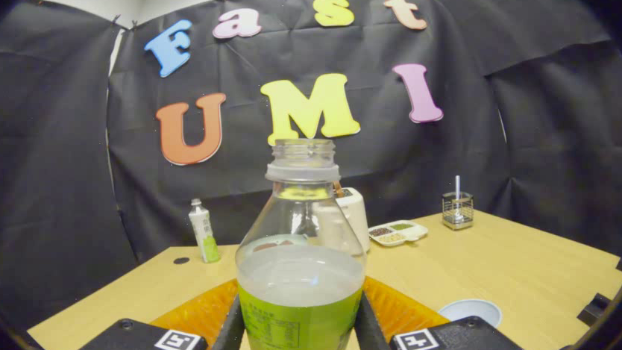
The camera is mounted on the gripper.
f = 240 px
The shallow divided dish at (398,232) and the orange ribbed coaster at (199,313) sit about 66.8 cm from each other.
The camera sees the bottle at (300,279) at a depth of 9.0 cm.
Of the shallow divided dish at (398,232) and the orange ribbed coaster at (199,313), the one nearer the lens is the orange ribbed coaster.
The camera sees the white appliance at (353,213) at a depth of 56.9 cm.
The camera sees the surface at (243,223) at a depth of 85.4 cm.
